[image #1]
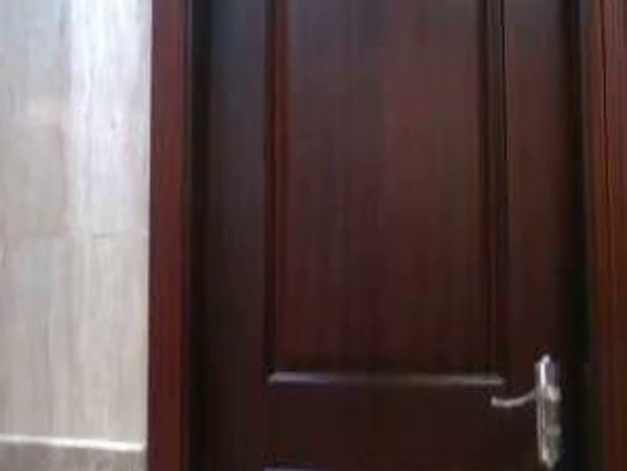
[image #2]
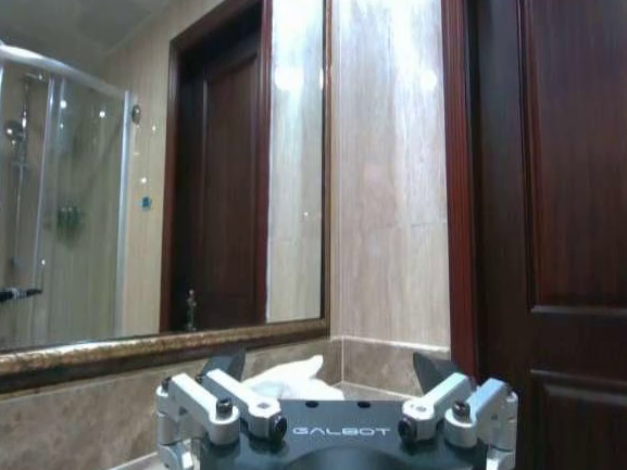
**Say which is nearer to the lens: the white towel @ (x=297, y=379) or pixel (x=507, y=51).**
the white towel @ (x=297, y=379)

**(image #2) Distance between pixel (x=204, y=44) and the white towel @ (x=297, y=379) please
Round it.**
1.5m

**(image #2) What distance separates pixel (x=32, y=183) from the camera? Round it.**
1.8m

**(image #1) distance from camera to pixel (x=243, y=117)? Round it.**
1.3m

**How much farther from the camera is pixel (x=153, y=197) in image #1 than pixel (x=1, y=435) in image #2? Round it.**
0.7m

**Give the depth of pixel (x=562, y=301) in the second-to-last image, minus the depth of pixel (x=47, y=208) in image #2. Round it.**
-0.6m

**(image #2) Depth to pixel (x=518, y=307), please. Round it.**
1.0m

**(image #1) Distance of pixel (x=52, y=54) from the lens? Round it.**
1.3m

